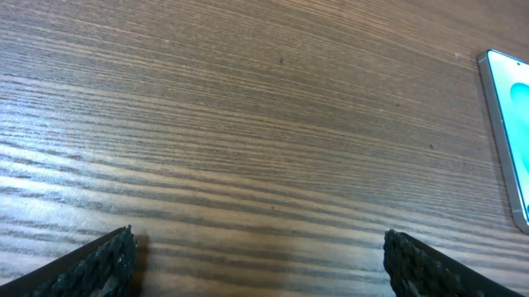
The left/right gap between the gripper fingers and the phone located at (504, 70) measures 19 cm to the right.
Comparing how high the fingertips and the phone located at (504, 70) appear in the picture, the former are lower.
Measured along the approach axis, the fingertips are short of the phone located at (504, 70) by 15 cm.
